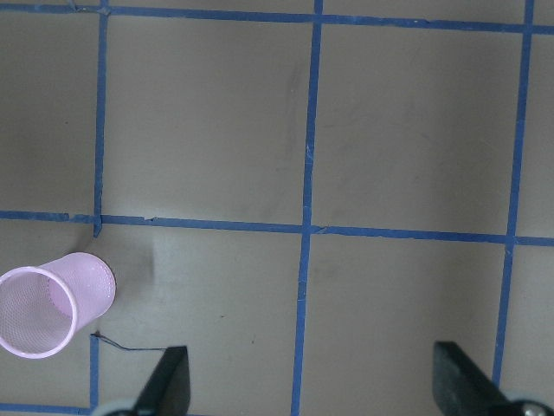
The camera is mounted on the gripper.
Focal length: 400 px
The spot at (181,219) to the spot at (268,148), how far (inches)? ~5.2 in
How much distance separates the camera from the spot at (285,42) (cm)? ~45.5 cm
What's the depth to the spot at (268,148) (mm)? ~465 mm
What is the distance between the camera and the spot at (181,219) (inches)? ~18.6 in
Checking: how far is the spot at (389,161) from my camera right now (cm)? ~46.4 cm
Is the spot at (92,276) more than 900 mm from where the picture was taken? no
